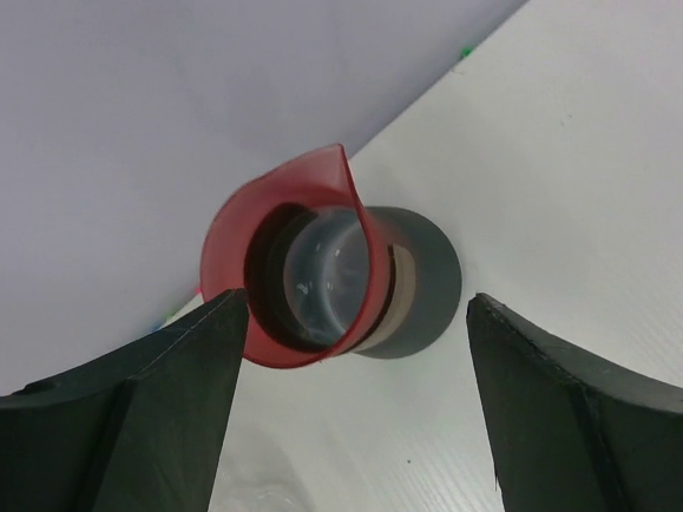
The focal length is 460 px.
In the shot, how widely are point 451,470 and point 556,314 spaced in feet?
0.341

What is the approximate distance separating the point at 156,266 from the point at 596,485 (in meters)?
0.286

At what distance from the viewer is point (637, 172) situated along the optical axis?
233 mm

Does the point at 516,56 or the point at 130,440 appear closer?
the point at 130,440

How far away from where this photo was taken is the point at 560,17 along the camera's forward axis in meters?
0.253

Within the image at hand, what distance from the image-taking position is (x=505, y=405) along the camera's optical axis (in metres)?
0.111

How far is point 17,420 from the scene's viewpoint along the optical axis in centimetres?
5.2

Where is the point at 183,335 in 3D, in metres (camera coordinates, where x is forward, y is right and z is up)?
(0.105, -0.036, -0.018)

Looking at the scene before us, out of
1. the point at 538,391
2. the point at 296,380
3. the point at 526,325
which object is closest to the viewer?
the point at 538,391

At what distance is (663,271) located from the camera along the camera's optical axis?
0.224 meters

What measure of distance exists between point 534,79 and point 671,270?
0.125 meters

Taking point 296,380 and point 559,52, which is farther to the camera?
point 296,380

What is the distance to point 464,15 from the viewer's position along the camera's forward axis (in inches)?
10.24

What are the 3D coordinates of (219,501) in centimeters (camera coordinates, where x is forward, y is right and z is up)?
(31.4, -8.2, -16.6)

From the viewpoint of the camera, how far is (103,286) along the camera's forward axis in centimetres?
30.2

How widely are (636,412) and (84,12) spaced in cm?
24.5

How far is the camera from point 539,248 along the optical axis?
0.248 m

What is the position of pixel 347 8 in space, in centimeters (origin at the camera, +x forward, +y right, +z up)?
(23.3, 0.3, 12.7)

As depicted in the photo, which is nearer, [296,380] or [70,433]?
[70,433]

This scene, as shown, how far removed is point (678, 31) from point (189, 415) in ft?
0.944

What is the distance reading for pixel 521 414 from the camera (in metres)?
0.100

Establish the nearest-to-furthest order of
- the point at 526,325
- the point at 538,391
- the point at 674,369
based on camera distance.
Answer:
the point at 538,391 < the point at 526,325 < the point at 674,369

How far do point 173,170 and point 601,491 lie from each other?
252 millimetres
